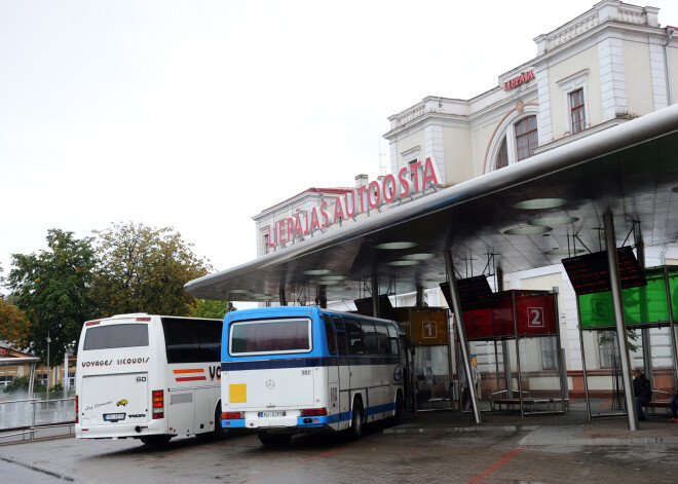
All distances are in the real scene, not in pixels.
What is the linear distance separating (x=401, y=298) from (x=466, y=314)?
22047 mm

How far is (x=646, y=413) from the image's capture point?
17766 mm

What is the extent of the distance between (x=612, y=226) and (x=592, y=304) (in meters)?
2.37

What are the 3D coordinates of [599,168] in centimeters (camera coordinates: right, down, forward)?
(435, -123, 1247)

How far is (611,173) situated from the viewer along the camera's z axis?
1283 cm

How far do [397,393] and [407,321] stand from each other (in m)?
3.91

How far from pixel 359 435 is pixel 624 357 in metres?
6.06

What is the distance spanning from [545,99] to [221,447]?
73.8 feet

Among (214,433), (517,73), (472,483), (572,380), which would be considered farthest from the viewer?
(517,73)

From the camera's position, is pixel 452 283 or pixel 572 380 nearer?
pixel 452 283

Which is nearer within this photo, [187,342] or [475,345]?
[187,342]

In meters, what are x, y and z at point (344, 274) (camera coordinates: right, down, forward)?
(0.18, 1.07, 24.41)

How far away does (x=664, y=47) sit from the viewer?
30.8 m

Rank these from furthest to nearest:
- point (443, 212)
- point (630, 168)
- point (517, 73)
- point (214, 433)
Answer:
point (517, 73), point (214, 433), point (443, 212), point (630, 168)

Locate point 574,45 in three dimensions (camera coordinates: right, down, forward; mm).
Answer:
(9942, -8274, 31500)

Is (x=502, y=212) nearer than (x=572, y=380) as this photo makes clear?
Yes

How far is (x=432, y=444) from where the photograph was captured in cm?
1532

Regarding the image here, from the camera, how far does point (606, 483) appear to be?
32.3 feet

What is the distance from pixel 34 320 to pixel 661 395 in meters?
39.8

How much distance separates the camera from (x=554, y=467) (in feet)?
37.5

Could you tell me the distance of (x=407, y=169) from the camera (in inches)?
1403

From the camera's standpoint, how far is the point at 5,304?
132 ft

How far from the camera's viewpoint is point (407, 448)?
1486 centimetres
